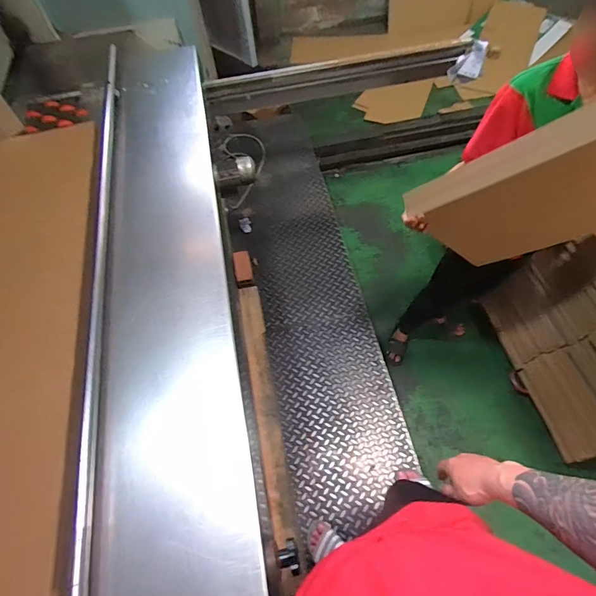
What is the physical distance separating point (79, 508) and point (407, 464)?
108.9cm

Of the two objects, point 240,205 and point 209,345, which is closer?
point 209,345

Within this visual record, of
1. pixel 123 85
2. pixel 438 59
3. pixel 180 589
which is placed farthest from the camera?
pixel 438 59

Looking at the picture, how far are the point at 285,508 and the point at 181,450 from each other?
71.1 centimetres

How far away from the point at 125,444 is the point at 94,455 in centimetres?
5.7

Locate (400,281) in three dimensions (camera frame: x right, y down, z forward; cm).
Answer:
(60.0, -9.8, 221.0)

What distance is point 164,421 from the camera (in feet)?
2.56

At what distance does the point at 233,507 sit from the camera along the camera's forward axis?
0.71 meters

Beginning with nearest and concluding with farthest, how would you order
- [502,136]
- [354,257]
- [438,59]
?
1. [502,136]
2. [438,59]
3. [354,257]

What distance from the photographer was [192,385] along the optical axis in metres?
0.80

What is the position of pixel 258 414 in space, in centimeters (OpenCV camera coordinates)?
(-15.1, 44.3, 144.4)

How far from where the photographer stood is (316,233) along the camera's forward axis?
1912mm

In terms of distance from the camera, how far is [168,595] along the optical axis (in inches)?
26.19

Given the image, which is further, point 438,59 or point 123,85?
point 438,59

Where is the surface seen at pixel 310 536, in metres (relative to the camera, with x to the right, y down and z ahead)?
(0.041, 0.795, 1.263)

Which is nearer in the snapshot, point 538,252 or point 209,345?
point 209,345

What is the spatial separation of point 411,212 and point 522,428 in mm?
1264

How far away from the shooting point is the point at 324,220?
76.46 inches

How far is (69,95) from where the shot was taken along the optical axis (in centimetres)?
153.0

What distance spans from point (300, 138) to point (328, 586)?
218.9 centimetres

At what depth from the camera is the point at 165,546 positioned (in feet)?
2.28

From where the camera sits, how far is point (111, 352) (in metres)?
0.86

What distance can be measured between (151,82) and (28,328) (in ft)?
3.20
